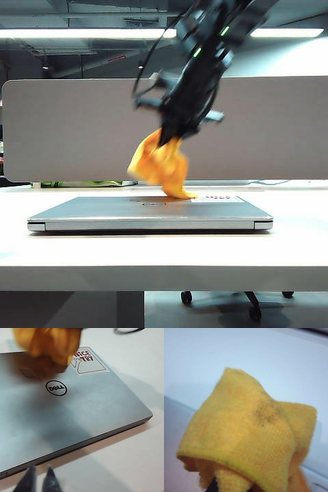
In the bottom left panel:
the white sticker located at (89, 360) ahead of fingertips along the tool axis (cm): 42.4
the white sticker located at (89, 360) offset from gripper (L/R) (cm): right: 6.4
fingers to the laptop located at (45, 413) forward along the gripper's axis (cm): 23.4
